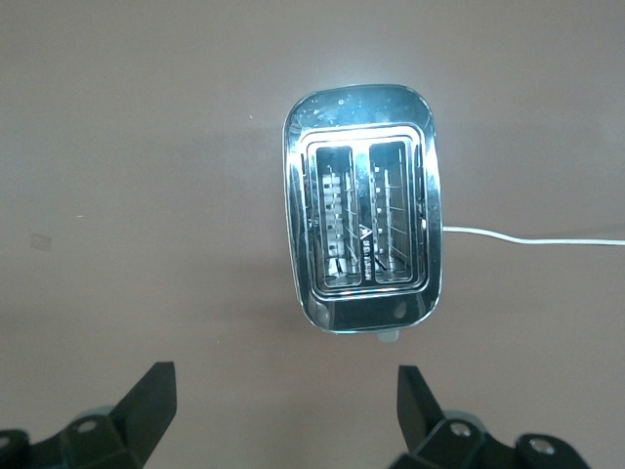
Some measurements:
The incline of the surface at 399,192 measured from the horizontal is 87 deg.
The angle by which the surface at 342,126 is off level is 3 deg.
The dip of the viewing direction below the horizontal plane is 84 deg.
